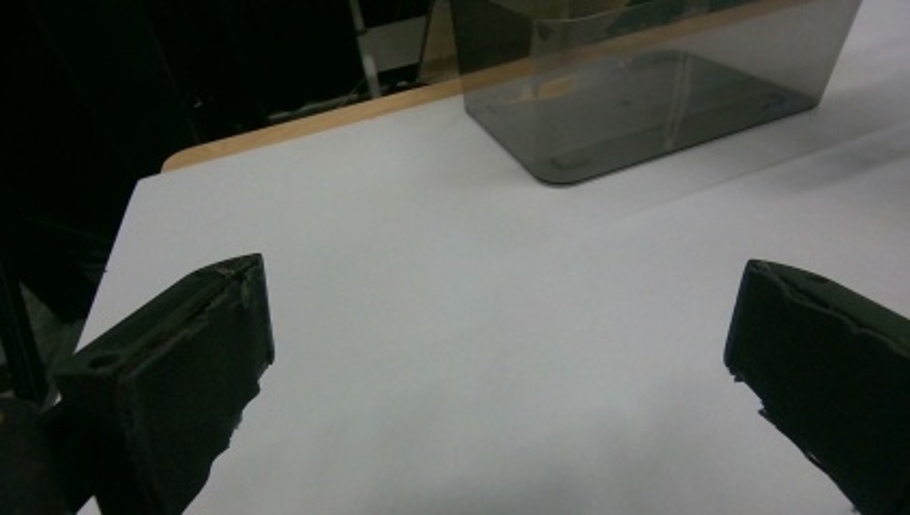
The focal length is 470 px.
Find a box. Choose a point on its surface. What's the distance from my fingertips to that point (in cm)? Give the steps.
Where the fingertips would meet: pixel (494, 288), depth ≈ 11.4 cm
Box: pixel (608, 80), depth ≈ 25.8 cm
Ahead = object depth − fingertip depth = 25.8 − 11.4 = 14.4 cm
Right of the fingertips ≈ 7.6 cm
Down from the fingertips ≈ -10.6 cm
Distance = √(ahead² + right² + down²) = √(14.4² + 7.6² + (-10.6)²) = 19.4 cm
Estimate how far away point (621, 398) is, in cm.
18.1
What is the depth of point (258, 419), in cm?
19.4
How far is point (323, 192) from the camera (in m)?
0.33
